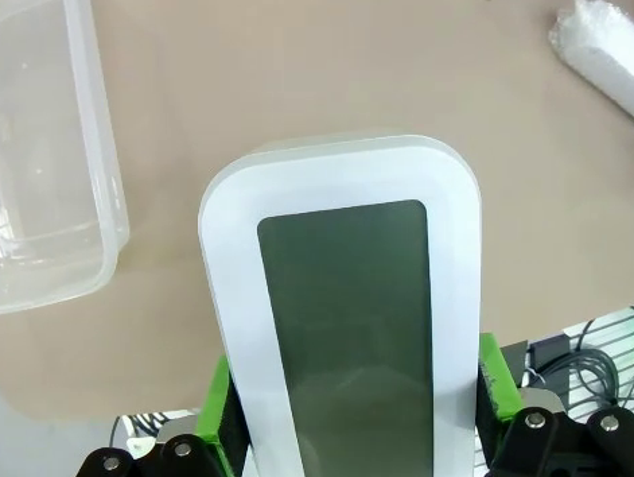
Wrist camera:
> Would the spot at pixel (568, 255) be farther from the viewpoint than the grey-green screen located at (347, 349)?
Yes.
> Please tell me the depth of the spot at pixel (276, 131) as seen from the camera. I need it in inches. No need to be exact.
Around 17 inches.
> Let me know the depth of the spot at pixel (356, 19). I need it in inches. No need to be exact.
Around 16 inches.
